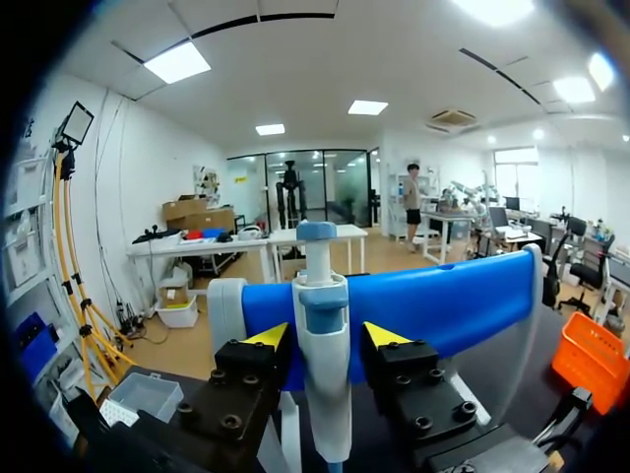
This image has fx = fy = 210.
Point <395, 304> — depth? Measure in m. 0.11 m.
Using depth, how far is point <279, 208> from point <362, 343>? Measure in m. 3.05 m or so.
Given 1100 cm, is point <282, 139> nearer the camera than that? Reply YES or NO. YES.
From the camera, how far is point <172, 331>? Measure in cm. About 145 cm from the camera.
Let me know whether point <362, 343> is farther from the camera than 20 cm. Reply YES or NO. NO.
